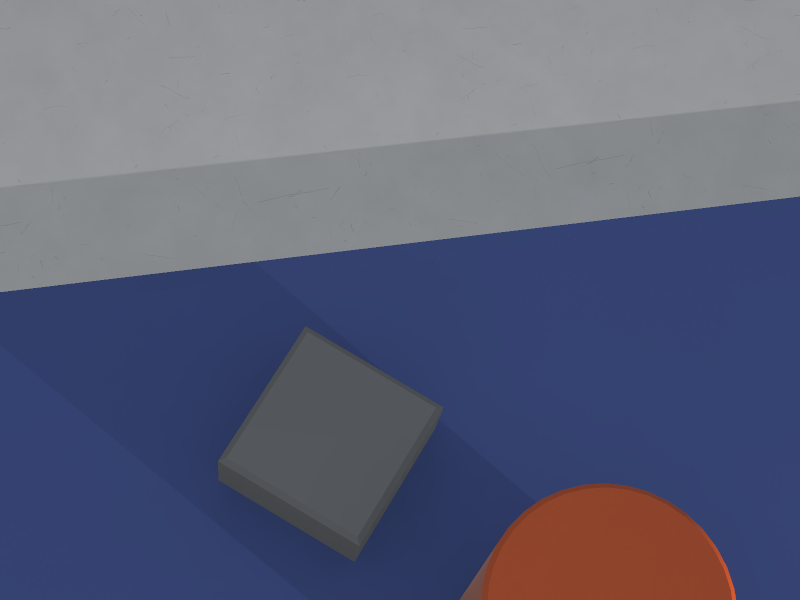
What distance is the block at (329,443) from the camera at? Tell me briefly. Answer: I'd say 37 centimetres.
Say which is more distant from the camera: the spot at (297,277) or the spot at (77,214). Tell me briefly. Answer: My answer is the spot at (77,214).
Is the spot at (514,390) more distant from the camera than 20 centimetres? Answer: Yes
Let me know whether the spot at (671,203) is farther from the camera than 300 centimetres. Answer: No
